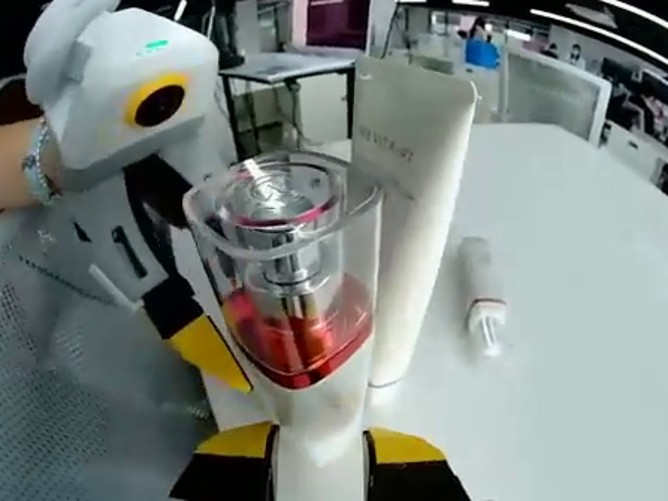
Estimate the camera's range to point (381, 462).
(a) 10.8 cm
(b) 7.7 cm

b

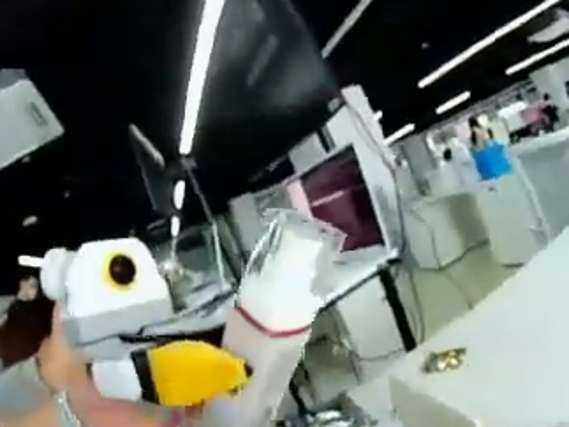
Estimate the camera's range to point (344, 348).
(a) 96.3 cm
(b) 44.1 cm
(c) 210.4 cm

c

